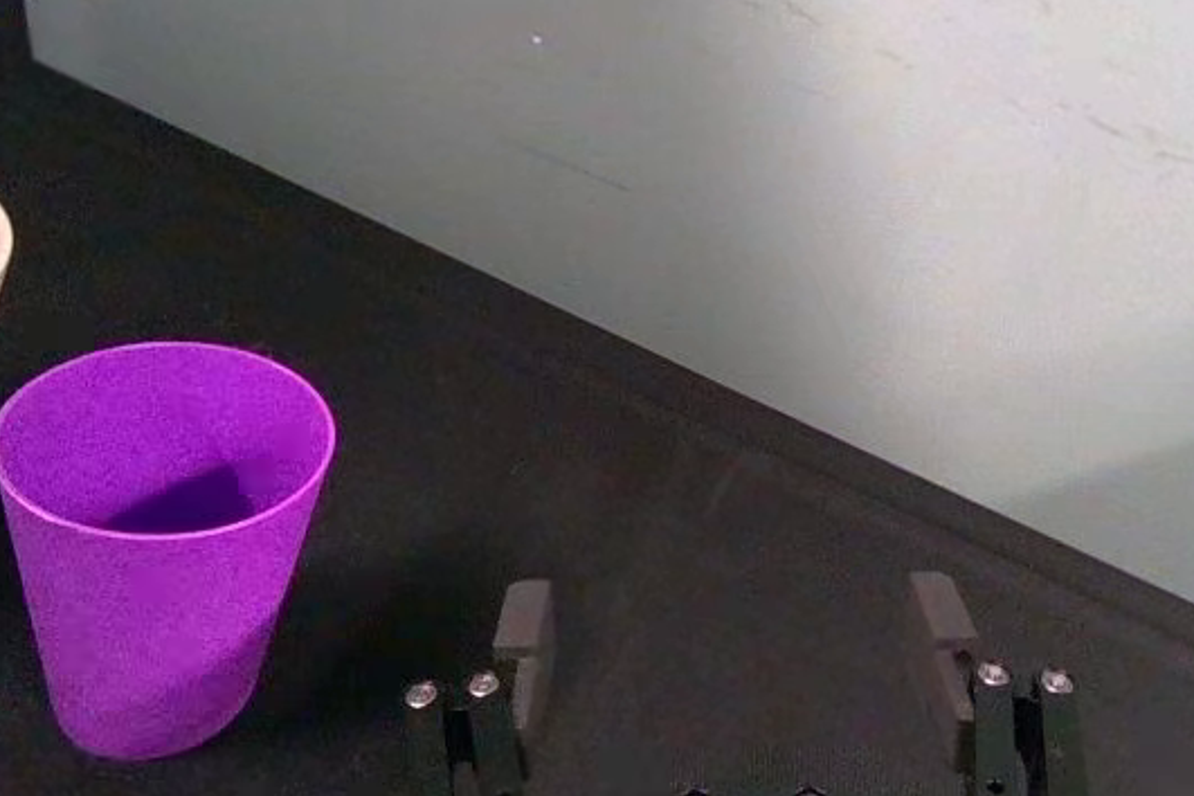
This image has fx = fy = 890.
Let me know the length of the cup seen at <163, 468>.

9.7 cm

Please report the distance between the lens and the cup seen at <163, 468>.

22.1 cm

